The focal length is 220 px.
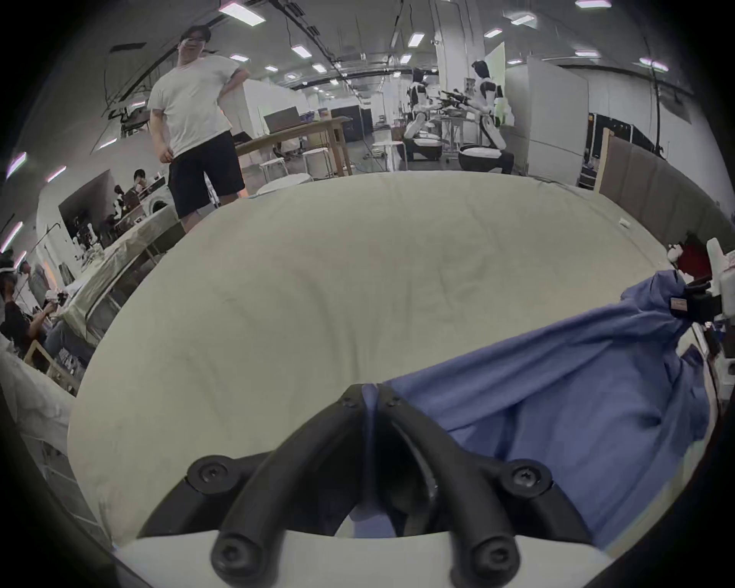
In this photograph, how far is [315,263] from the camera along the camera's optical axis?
0.359 m

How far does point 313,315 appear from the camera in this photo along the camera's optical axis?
27.5 centimetres

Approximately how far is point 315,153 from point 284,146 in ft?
13.644

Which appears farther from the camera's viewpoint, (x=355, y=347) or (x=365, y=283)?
(x=365, y=283)

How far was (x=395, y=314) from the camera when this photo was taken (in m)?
0.261

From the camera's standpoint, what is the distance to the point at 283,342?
9.79 inches

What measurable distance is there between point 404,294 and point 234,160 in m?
1.438

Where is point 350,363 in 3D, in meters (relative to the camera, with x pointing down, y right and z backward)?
(0.073, -0.019, -0.220)

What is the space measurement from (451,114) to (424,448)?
3.908m

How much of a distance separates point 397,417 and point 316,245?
0.369 metres

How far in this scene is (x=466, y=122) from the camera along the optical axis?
2.384m

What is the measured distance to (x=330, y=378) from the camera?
21.1cm

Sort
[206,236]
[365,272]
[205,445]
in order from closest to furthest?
1. [205,445]
2. [365,272]
3. [206,236]

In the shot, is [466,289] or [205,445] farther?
[466,289]

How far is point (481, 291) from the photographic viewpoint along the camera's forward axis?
0.268 m

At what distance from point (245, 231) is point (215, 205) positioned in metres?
0.993

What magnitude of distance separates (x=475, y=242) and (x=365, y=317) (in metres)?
0.245

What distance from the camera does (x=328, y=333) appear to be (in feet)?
0.825

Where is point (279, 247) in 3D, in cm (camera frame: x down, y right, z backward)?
(-9.6, -18.3, -41.8)

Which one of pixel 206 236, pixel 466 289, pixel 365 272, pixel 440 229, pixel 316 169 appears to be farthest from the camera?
pixel 316 169

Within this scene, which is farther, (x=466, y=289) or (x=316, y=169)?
(x=316, y=169)

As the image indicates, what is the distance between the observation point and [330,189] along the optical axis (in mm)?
664

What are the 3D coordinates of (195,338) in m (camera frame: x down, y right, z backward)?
(0.069, -0.269, -0.267)
